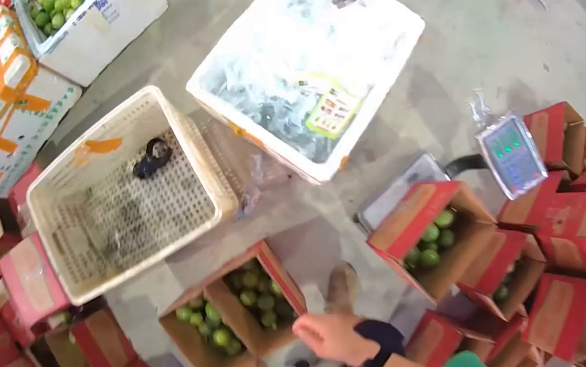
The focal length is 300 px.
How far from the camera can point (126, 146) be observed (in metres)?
0.871

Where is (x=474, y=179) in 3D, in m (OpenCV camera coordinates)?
(0.712, -0.008, 1.000)

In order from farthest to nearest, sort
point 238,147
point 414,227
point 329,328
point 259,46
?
point 238,147
point 259,46
point 414,227
point 329,328

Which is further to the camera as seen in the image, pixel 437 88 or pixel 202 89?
pixel 437 88

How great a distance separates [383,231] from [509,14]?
1276 millimetres

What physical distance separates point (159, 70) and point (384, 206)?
0.943 m

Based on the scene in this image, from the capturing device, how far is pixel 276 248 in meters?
0.981

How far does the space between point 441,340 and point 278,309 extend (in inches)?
22.05

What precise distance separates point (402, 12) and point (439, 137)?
479 millimetres

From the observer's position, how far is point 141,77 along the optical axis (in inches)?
38.89

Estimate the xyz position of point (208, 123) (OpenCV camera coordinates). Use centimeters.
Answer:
(-29.5, -20.9, 98.8)

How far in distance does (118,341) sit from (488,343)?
4.274ft

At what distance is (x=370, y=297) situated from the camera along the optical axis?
3.169 ft

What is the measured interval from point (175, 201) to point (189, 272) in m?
0.249

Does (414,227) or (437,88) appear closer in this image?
(414,227)

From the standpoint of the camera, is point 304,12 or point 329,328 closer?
point 329,328

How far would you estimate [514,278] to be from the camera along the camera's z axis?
776 millimetres

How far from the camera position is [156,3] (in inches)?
30.60

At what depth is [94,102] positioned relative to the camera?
3.220 feet

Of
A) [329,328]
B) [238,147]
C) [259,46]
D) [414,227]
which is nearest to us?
[329,328]

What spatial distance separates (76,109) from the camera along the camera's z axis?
992 millimetres

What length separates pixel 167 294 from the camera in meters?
0.914

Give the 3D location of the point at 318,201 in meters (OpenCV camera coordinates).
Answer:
(0.086, 0.059, 0.991)
